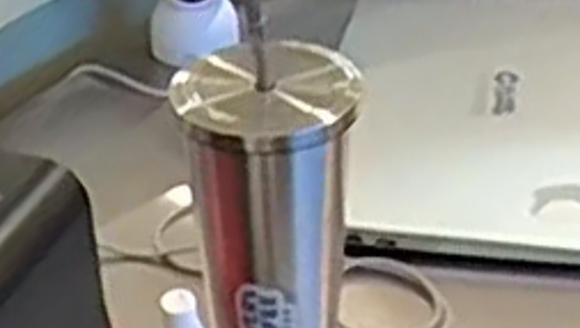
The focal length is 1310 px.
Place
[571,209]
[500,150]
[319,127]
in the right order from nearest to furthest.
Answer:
[319,127], [571,209], [500,150]

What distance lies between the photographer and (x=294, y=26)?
43.52 inches

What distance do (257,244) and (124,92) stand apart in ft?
1.240

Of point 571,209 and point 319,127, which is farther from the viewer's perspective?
point 571,209

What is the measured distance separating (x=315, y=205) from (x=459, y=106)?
1.015 ft

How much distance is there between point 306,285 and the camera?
70.6 centimetres

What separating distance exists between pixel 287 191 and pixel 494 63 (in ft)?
1.193

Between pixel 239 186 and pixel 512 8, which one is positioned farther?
pixel 512 8

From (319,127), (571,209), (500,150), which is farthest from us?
(500,150)

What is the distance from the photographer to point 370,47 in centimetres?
103.7

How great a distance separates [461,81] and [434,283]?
0.196 meters

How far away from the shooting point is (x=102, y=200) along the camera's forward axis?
104.2 centimetres

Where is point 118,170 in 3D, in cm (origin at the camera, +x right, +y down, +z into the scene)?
(-13.6, 0.6, 103.6)

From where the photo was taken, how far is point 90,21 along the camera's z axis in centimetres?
115.2

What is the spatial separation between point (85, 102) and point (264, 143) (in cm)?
43.0

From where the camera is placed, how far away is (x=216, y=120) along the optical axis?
0.636 m

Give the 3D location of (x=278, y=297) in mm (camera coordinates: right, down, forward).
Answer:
(-6, 70, 696)

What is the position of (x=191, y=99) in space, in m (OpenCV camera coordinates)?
(-0.048, -0.032, 0.645)

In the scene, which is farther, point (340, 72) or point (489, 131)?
point (489, 131)

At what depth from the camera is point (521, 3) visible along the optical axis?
1.034m

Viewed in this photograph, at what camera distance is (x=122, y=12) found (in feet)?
3.755

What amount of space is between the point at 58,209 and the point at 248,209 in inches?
7.32

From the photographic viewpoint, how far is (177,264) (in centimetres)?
83.5
